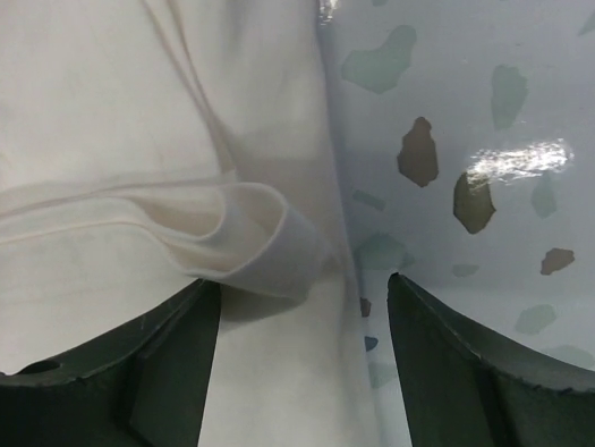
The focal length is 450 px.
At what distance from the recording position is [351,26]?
0.123m

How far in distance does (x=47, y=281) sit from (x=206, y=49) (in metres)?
0.104

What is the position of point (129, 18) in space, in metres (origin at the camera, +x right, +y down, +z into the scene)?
(-0.049, -0.060, 0.132)

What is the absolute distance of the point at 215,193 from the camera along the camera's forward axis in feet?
0.460

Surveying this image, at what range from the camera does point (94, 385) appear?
0.063 meters

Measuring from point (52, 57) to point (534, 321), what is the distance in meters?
0.181

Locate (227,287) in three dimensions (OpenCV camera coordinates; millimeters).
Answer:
(-24, 22, 155)

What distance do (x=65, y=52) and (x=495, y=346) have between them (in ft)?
0.479

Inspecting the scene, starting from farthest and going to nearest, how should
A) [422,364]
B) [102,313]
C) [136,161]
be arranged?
[102,313]
[136,161]
[422,364]

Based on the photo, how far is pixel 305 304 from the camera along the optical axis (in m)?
0.158

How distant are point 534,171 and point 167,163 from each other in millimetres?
113

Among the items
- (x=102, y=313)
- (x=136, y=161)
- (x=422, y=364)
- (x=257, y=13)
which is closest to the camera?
(x=422, y=364)

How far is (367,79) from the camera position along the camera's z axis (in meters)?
0.128

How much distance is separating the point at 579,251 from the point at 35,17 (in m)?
0.183

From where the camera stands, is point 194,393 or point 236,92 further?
point 236,92

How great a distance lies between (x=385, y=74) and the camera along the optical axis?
0.126 m

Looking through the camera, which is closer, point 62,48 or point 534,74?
point 534,74

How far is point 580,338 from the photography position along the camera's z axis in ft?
0.494

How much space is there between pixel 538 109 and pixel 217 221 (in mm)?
99

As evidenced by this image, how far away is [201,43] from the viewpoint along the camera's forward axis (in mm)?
132

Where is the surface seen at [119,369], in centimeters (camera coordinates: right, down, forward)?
(-2.9, 2.4, 7.3)

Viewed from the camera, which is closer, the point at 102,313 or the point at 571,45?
the point at 571,45

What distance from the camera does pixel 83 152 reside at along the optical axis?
149 mm
